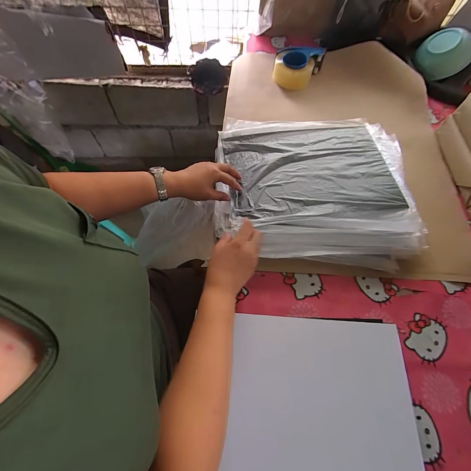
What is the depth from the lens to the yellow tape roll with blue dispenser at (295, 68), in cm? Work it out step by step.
Opposite edges: (273, 64), (320, 64)
Real span parallel to the image plane ≈ 14.9 cm
Span in pixels = 320 − 273 = 47 px
Focal length ≈ 240 px
Depth = focal length × real span / span in pixels = 240 × 14.9 / 47 = 76.1 cm
